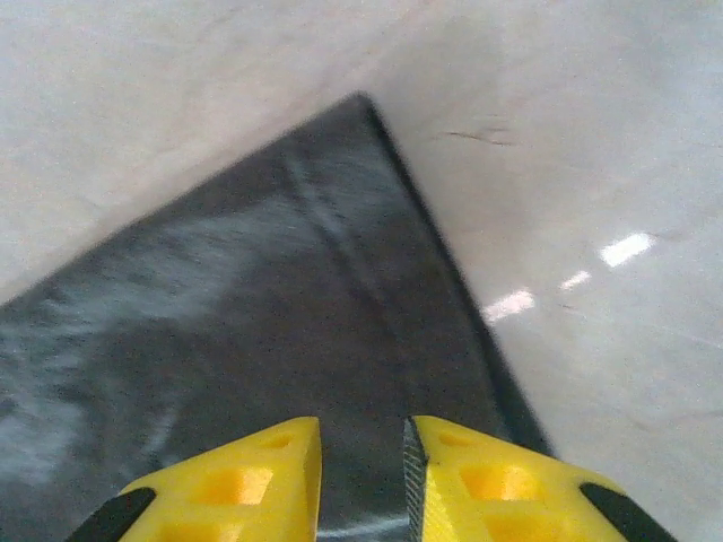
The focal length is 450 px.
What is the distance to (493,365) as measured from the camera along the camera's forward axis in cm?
13.5

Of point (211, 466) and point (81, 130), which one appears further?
point (81, 130)

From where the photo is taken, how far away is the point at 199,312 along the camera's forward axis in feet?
0.462

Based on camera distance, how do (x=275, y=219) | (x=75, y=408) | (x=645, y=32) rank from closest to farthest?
(x=645, y=32)
(x=275, y=219)
(x=75, y=408)

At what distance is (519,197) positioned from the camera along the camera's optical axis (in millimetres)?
115

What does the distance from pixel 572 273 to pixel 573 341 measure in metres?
0.022

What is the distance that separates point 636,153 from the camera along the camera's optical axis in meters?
0.107

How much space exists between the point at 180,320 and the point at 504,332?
0.332 ft

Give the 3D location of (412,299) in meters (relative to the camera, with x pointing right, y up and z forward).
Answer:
(0.016, -0.008, 0.128)

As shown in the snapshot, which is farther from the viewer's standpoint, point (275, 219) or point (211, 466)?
point (275, 219)

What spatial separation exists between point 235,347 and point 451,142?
0.297 feet

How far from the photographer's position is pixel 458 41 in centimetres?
10.4

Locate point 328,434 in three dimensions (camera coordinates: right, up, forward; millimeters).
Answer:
(-9, -54, 149)

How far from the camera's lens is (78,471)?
0.566 ft

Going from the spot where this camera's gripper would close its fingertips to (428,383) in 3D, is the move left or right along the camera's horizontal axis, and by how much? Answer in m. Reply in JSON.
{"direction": "right", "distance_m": 0.021}

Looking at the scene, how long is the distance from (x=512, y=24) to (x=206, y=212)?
9.3 centimetres

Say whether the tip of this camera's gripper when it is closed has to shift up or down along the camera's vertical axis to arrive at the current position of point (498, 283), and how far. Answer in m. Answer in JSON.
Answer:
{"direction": "up", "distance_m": 0.032}

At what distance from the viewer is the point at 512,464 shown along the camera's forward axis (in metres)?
0.069

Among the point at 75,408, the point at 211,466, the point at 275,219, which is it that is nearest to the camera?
the point at 211,466

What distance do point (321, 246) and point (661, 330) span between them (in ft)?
0.322

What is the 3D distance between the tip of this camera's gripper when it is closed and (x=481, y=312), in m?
0.056

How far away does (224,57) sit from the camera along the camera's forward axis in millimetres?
113

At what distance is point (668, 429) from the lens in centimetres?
13.5

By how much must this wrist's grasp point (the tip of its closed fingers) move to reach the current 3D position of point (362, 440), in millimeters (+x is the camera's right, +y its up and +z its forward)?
(0, -21, 56)

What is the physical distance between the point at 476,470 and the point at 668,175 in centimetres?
8.8

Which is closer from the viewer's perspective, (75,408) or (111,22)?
(111,22)

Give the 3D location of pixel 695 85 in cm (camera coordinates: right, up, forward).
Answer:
(7.7, 4.2, 10.0)
